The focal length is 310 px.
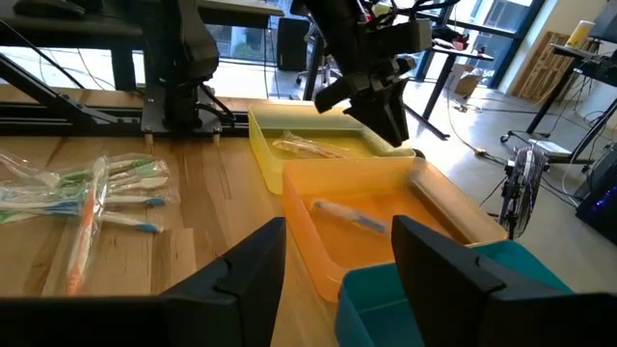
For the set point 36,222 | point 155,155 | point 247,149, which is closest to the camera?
point 36,222

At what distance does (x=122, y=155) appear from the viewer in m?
0.432

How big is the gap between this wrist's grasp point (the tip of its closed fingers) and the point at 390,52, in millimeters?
279

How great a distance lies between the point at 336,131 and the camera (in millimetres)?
654

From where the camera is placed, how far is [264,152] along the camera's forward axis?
457 millimetres

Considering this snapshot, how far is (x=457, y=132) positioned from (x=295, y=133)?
304.2cm

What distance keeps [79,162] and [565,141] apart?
4.228 metres

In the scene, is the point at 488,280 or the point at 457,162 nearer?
the point at 488,280

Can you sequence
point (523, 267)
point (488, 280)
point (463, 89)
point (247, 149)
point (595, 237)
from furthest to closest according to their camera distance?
point (463, 89) → point (595, 237) → point (247, 149) → point (523, 267) → point (488, 280)

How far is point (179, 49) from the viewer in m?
0.446

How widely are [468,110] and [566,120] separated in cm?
125.8

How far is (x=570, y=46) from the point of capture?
2660 mm

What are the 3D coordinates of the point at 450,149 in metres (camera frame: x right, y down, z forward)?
(1.231, -0.214, 2.816)

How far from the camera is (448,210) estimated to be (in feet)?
1.566

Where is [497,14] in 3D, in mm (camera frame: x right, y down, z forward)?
(2571, -2227, 4335)

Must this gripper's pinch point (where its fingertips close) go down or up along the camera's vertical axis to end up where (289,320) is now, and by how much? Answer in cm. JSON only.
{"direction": "down", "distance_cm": 12.6}

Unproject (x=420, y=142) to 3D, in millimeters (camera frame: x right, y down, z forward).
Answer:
(965, -285, 2835)

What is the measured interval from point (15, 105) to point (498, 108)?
4971 mm

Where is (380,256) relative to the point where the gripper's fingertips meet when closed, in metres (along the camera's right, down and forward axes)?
(0.074, 0.089, 0.292)

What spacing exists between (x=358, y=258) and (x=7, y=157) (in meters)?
0.454

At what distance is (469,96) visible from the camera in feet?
14.222

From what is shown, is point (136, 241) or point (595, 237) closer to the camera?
point (136, 241)

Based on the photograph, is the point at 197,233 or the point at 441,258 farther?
the point at 197,233

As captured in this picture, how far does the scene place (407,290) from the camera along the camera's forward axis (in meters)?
0.093

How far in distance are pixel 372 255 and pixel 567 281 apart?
188.8cm

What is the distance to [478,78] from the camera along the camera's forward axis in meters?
4.079

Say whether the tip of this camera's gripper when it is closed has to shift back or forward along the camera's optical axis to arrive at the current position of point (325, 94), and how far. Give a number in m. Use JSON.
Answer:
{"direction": "forward", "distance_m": 0.213}
